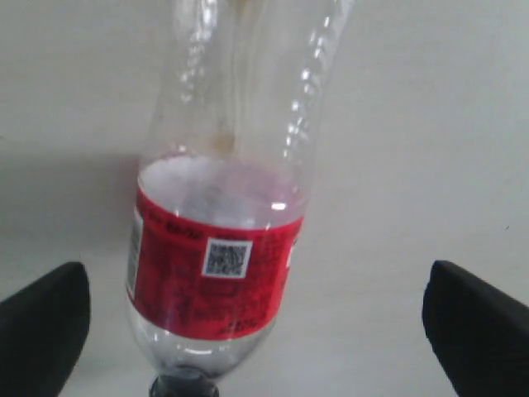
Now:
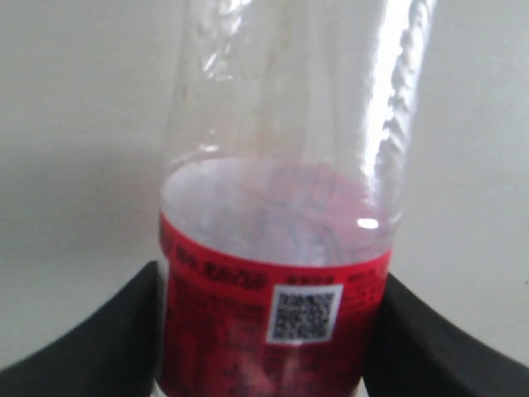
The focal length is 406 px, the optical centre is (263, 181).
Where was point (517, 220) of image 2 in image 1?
[501, 177]
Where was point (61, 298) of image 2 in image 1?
[113, 232]
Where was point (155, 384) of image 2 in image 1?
on the gripper
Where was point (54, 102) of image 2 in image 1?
[107, 72]
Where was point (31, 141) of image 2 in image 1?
[89, 104]
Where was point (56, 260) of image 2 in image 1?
[109, 202]
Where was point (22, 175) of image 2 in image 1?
[82, 132]
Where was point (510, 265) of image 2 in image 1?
[493, 216]
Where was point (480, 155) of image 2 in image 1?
[472, 119]
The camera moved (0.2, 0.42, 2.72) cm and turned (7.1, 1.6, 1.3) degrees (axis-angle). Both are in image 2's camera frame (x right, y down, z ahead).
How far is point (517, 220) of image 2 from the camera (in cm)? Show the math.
In image 1: (501, 177)
Lens distortion: small
Without the rotation = (501, 177) rotated by (-7.1, -1.6, -1.3) degrees = (488, 222)
Disparity in x = 488 − 517 = -29 px
Pixels from centre = 488 − 263 = 225 px
Depth = (focal length × move right − pixels from centre × move ahead) / disparity = (406 × 0.2 − 225 × 2.72) / (-29) = (81.2 − 612) / (-29) = -530.8 / (-29) = 18.3 cm
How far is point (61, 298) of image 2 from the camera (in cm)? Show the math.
In image 1: (113, 232)
Lens distortion: small
Without the rotation = (113, 232) rotated by (-7.1, -1.6, -1.3) degrees = (98, 289)
Disparity in x = 98 − 61 = 37 px
Pixels from centre = 98 − 263 = -165 px
Depth = (focal length × move right − pixels from centre × move ahead) / disparity = (406 × 0.2 − (-165) × 2.72) / 37 = (81.2 − (-448.8)) / 37 = 530 / 37 = 14.3 cm
